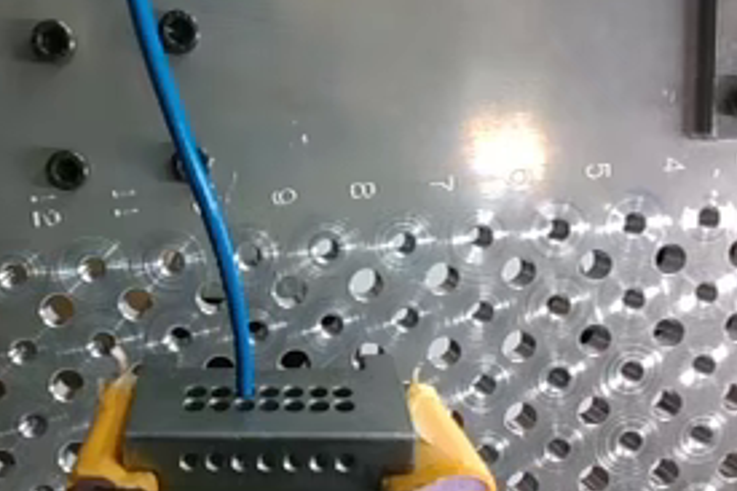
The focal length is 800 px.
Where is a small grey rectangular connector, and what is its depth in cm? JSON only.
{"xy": [306, 438], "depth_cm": 11.3}
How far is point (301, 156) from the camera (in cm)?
20.3
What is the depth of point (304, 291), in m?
0.210
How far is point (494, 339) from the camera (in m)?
0.215
